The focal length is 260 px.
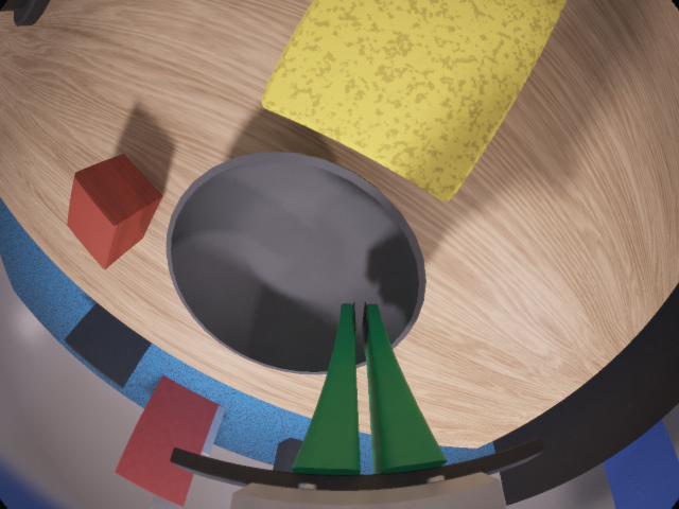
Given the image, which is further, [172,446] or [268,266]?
[172,446]

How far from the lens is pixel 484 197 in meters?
0.118

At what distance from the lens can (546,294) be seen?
146 millimetres

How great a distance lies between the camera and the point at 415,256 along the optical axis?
0.095 meters

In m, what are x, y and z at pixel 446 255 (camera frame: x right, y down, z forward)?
(0.059, 0.000, 0.137)

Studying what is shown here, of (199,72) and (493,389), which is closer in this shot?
(199,72)

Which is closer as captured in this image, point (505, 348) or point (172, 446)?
point (505, 348)

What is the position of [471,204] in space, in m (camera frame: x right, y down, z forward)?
(0.068, -0.026, 0.120)

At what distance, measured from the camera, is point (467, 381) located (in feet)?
0.657

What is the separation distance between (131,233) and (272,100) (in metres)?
0.118

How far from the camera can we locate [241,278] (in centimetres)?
14.5

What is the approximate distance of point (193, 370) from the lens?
169.7cm

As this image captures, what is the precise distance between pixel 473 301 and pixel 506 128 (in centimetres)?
10.7

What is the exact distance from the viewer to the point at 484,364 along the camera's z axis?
18.7 cm

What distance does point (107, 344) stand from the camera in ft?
4.194

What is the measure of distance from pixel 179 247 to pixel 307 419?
90.72 inches

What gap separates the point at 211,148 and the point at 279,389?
0.215 m
